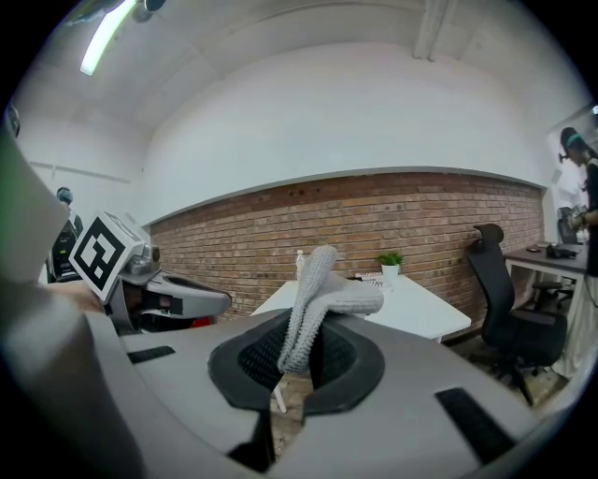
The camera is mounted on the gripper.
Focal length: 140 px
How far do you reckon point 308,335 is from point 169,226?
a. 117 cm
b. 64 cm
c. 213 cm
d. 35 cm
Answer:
c
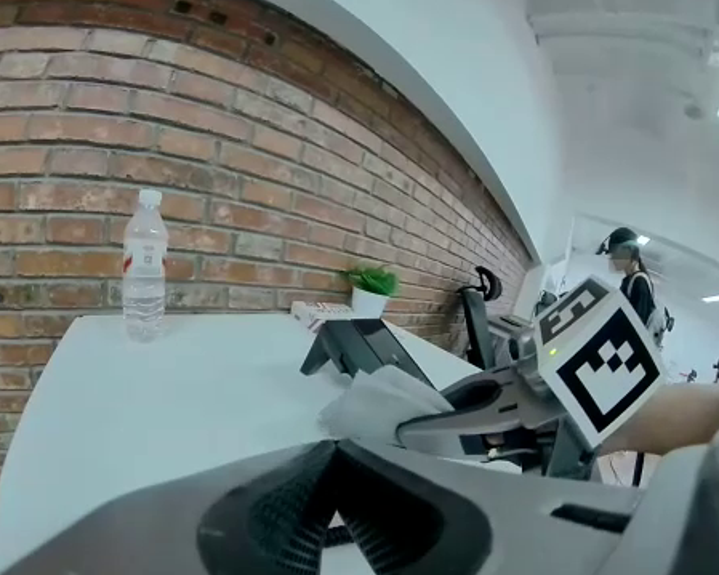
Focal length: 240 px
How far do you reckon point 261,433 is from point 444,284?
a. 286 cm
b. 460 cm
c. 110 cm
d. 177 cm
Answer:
c
